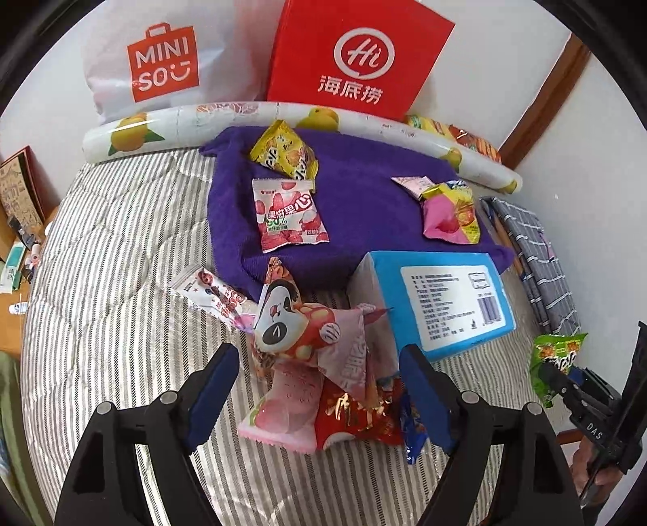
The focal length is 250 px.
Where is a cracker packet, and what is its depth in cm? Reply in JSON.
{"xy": [279, 148], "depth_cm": 23.6}
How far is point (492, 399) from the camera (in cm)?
20.7
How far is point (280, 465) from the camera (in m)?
0.141
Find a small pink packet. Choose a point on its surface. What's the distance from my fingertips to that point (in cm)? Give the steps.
Where the fingertips would meet: at (319, 346), depth ≈ 13.1 cm
Small pink packet: at (288, 218), depth ≈ 21.7 cm
Ahead = object depth − fingertip depth = 21.7 − 13.1 = 8.6 cm
Right of the fingertips ≈ -2.7 cm
Down from the fingertips ≈ -9.1 cm
Straight-line distance = √(ahead² + right² + down²) = √(8.6² + (-2.7)² + (-9.1)²) = 12.8 cm
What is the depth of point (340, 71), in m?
0.248
